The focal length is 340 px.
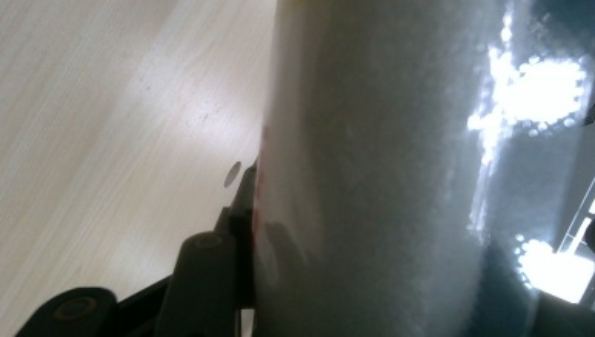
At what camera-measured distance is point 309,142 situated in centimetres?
6.4

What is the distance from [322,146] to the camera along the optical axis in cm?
6.2

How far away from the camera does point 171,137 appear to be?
33.6cm

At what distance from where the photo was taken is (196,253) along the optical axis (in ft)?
0.24

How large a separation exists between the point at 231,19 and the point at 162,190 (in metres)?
0.20

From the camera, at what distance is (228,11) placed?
12.44 inches

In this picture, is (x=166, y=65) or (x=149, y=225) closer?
(x=166, y=65)

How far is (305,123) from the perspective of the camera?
0.210ft

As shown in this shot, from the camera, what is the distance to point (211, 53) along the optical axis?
12.84 inches

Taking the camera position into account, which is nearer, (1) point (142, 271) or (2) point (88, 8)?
(2) point (88, 8)

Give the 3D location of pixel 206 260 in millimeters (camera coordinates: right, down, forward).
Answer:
(-20, 20, 72)

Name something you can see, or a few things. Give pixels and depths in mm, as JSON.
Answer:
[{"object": "bag", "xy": [382, 173], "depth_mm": 58}]

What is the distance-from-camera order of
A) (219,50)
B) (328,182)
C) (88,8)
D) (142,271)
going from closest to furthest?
1. (328,182)
2. (88,8)
3. (219,50)
4. (142,271)

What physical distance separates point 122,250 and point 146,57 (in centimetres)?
21.9

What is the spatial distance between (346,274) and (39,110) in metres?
0.20

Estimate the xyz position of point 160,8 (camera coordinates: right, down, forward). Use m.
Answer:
(-0.096, -0.112, 0.231)

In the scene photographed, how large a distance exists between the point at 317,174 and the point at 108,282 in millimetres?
387

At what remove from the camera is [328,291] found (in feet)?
0.21
